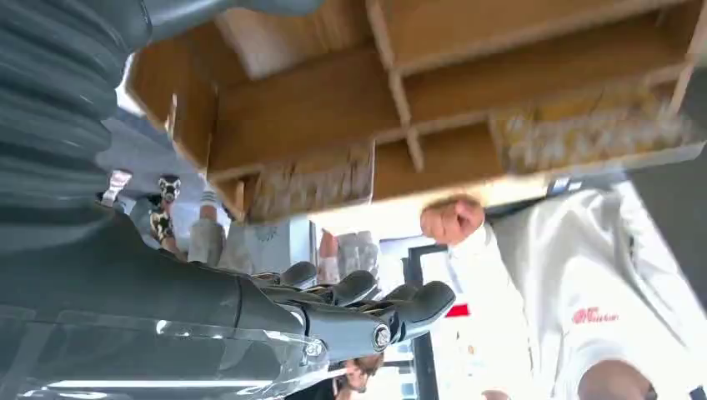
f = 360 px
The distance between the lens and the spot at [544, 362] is 0.853 metres.
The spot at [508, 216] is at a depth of 0.956 metres.
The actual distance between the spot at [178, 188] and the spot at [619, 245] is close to 2.215 metres.
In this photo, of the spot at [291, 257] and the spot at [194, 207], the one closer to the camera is the spot at [291, 257].
